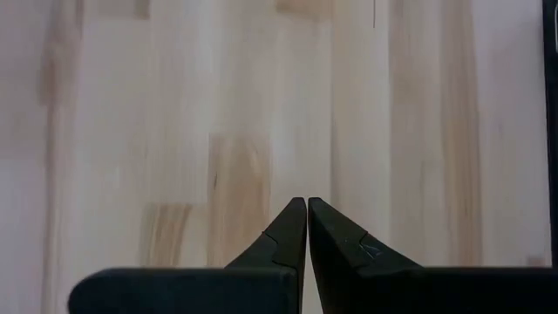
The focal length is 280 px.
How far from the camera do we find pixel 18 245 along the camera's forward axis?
0.178 meters

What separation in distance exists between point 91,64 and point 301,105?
5.75 inches

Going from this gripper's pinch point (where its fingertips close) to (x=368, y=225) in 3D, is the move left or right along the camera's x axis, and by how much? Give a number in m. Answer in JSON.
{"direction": "right", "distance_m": 0.054}

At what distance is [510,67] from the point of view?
0.232 m

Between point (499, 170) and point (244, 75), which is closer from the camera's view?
point (244, 75)

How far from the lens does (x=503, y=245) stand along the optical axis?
8.76 inches

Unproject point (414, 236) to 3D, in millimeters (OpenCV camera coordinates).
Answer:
(101, 58, 213)

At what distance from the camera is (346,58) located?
0.700 ft

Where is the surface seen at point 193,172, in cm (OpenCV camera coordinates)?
(-6.1, 0.8, 19.4)

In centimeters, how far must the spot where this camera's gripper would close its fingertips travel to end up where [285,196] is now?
9.3

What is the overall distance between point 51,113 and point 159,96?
70 millimetres

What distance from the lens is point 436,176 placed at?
0.218 metres

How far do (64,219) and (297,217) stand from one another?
176mm

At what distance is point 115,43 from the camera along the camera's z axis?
0.191 metres

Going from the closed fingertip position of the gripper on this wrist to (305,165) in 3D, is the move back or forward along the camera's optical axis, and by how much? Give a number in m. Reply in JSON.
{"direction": "forward", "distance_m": 0.095}

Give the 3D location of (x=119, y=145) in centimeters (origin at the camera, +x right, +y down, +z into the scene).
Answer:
(-10.9, -1.0, 18.8)

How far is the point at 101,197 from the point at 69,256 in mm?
43

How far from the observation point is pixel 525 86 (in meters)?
0.233

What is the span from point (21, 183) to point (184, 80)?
0.123 meters

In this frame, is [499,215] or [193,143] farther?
[499,215]

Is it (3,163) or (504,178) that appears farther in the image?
(504,178)

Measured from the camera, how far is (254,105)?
202mm

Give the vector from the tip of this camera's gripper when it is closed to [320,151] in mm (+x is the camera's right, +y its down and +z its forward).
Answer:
(18, -25, 97)

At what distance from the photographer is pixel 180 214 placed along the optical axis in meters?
0.191
